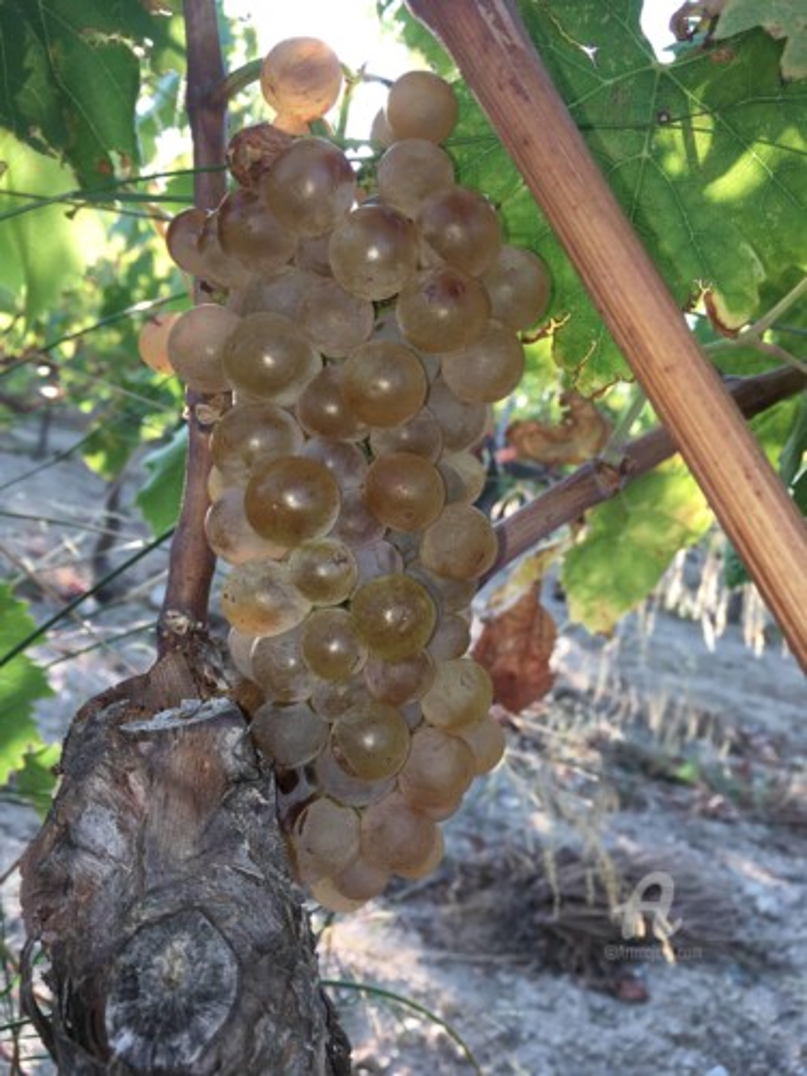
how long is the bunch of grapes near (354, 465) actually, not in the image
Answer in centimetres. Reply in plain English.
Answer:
In the real world, the longest dimension of the bunch of grapes near (354, 465) is about 14.6 centimetres.
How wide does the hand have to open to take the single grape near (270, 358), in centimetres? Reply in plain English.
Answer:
A gripper closing on the single grape near (270, 358) needs an opening of about 1.5 centimetres.
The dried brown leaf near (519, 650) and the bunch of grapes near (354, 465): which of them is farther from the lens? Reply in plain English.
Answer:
Between the dried brown leaf near (519, 650) and the bunch of grapes near (354, 465), the one lying at greater depth is the dried brown leaf.
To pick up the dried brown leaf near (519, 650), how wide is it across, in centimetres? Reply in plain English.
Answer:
The real width of the dried brown leaf near (519, 650) is roughly 2.1 centimetres.
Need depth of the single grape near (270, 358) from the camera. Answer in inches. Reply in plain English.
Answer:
From the viewpoint of this photo, the single grape near (270, 358) is 12.3 inches away.
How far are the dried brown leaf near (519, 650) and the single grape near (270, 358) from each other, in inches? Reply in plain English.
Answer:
The Euclidean distance from the dried brown leaf near (519, 650) to the single grape near (270, 358) measures 8.3 inches.
